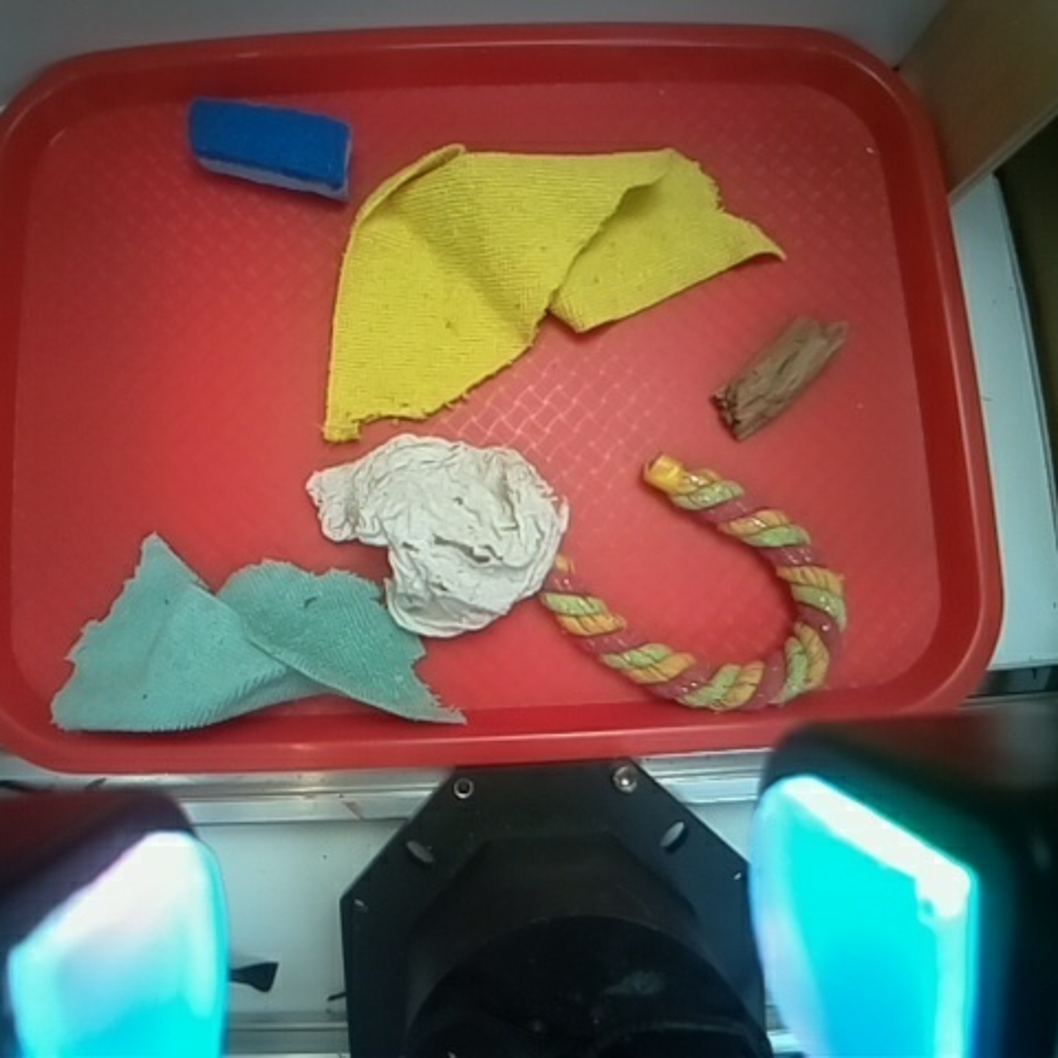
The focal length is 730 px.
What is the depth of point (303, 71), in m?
0.303
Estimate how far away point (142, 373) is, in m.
0.295
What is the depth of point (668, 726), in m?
0.269
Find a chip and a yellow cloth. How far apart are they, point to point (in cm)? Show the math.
Chip: pixel (783, 375), depth: about 29.0 cm
Yellow cloth: pixel (488, 274), depth: about 29.0 cm
Offset across the image: about 12.6 cm
Depth offset = 29.0 - 29.0 = 0.0 cm
Distance = sqrt(offset across the image^2 + depth offset^2) = sqrt(12.6^2 + 0.0^2) = 12.6 cm
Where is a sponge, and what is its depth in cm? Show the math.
Pixel: (270, 148)
Edge pixels: (262, 183), (279, 107)
Size in pixels = sqrt((279 - 262)^2 + (183 - 107)^2) = 78 px
Actual size: about 3.3 cm
Depth = focal length * actual size / size in pixels = 730 * 3.3 / 78 = 30.9 cm
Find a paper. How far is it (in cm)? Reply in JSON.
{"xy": [446, 532], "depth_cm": 25.1}
